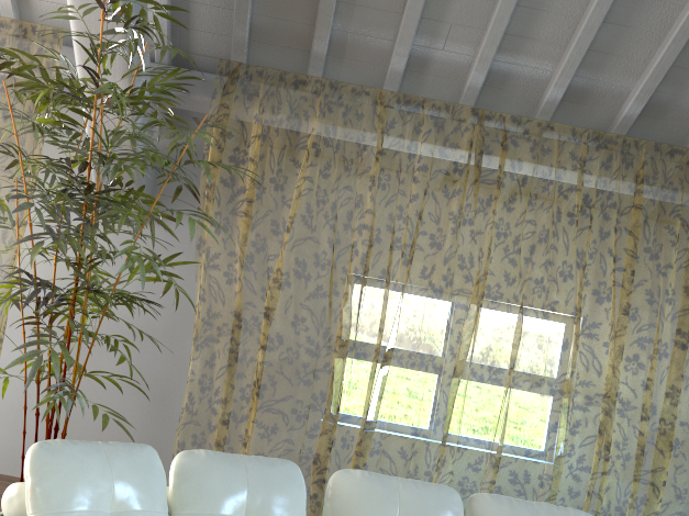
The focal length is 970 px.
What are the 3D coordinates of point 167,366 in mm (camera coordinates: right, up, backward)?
(-1090, -667, -5963)

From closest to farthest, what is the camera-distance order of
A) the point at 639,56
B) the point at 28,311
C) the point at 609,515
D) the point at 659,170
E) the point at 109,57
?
the point at 109,57 → the point at 639,56 → the point at 28,311 → the point at 609,515 → the point at 659,170

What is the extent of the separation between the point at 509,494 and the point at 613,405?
4.07 m

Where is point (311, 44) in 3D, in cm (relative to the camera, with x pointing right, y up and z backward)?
(-18, 115, -524)

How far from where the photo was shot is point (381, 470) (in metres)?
10.5

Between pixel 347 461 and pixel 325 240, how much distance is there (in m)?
2.67

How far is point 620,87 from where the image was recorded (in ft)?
17.1

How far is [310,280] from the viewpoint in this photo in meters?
11.3

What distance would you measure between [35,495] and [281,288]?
850 centimetres

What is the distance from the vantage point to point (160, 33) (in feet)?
13.7

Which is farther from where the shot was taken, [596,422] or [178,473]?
[596,422]

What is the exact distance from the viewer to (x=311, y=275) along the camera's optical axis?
37.0 feet

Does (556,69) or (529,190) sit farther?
(529,190)

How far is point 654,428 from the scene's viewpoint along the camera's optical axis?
10216 mm

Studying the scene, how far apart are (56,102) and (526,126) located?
309 inches

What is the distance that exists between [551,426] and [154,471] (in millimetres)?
7339

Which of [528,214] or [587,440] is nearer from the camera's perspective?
[587,440]

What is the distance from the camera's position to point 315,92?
1156 cm

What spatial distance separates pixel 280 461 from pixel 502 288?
783cm

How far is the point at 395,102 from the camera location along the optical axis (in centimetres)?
1139

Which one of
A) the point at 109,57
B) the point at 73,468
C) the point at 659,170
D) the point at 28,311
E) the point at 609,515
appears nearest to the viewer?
the point at 73,468

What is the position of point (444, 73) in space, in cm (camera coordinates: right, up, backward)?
(54, 100, -530)

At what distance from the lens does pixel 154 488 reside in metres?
3.01
